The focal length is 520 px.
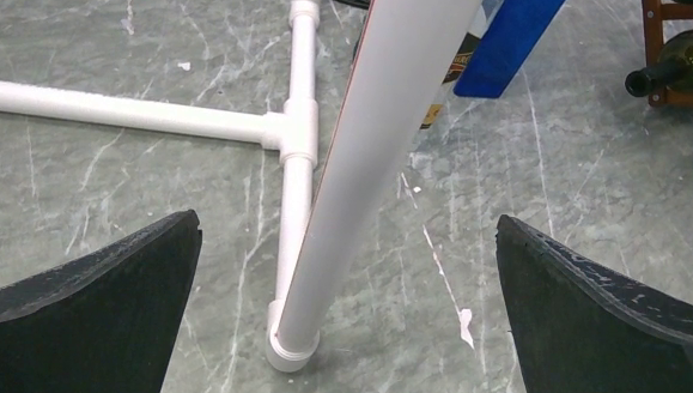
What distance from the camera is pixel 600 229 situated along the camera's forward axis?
0.517m

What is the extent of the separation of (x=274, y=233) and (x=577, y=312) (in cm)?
36.3

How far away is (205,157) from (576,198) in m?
0.374

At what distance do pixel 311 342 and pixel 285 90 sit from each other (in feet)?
0.909

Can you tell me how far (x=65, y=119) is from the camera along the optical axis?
0.441 m

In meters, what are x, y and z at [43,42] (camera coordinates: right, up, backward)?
(-0.287, 0.146, -0.490)

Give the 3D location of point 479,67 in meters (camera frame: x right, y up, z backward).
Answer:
(0.141, 0.136, -0.534)

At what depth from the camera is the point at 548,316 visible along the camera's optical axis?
10.8cm

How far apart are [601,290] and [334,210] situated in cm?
11.3

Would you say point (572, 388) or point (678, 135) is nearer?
point (572, 388)

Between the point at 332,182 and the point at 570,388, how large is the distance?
0.342 ft

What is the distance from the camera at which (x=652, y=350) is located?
0.070m

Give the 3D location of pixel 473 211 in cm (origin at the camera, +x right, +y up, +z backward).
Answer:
(12.3, -1.4, -49.5)

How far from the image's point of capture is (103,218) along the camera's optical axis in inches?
16.39

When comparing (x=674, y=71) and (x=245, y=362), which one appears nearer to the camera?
(x=245, y=362)

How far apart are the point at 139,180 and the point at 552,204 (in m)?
0.393

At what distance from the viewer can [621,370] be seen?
79 millimetres

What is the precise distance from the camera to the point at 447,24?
116 mm

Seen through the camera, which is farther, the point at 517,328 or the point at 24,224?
the point at 24,224

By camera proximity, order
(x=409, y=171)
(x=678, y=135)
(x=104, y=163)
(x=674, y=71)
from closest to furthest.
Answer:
(x=104, y=163) < (x=409, y=171) < (x=674, y=71) < (x=678, y=135)

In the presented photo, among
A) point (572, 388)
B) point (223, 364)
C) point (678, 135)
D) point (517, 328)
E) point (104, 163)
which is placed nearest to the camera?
point (572, 388)

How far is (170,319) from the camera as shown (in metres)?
0.132

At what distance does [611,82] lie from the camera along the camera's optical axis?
0.647 metres
